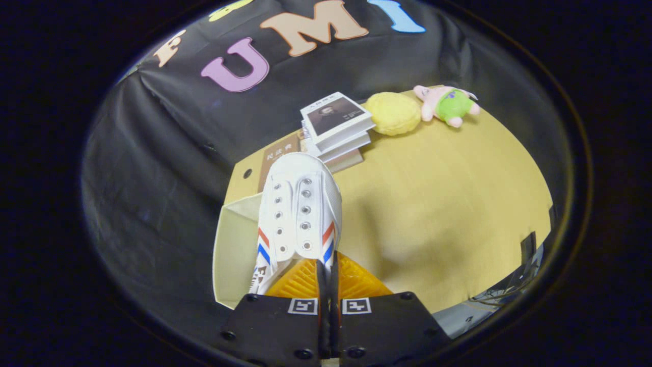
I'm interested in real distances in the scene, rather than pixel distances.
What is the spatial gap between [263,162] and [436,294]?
0.72 m

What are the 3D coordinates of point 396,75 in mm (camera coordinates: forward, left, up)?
(548, -305, 609)

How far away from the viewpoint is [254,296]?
0.222 feet

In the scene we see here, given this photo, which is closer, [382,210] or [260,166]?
[382,210]

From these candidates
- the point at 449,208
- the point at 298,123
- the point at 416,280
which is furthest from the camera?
the point at 298,123

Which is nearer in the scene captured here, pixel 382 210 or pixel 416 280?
pixel 416 280

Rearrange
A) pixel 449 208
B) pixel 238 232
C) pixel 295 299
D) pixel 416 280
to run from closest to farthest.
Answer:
pixel 295 299
pixel 416 280
pixel 449 208
pixel 238 232

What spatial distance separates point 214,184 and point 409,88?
119.9 centimetres

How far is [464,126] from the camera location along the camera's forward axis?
356mm

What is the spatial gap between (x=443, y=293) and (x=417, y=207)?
0.23m

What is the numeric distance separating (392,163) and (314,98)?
0.55m

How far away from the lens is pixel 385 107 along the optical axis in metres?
0.39

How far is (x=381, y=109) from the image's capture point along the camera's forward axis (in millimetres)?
395

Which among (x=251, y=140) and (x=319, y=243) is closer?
(x=319, y=243)

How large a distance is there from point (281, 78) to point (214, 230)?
3.057 ft

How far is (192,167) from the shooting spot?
26.55 inches

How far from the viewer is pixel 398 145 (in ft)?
1.43

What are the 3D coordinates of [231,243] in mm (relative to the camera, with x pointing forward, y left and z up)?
(329, 236, -147)

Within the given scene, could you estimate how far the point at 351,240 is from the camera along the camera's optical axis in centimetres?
36.1

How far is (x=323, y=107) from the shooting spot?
507mm

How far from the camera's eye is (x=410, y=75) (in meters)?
0.53

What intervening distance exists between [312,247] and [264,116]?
2.722 feet

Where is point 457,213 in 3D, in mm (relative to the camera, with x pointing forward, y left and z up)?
(283, -277, -59)
